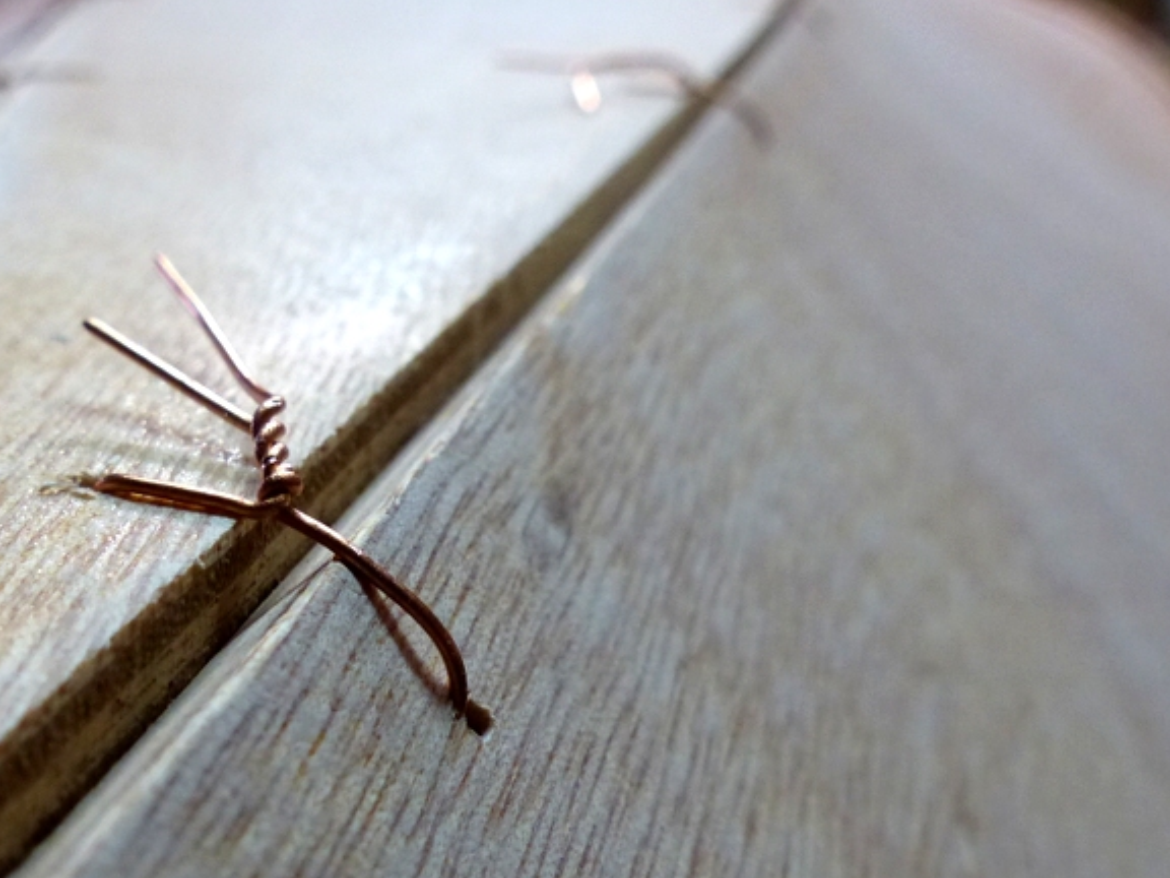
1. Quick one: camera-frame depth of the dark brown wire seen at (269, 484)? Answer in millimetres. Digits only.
153
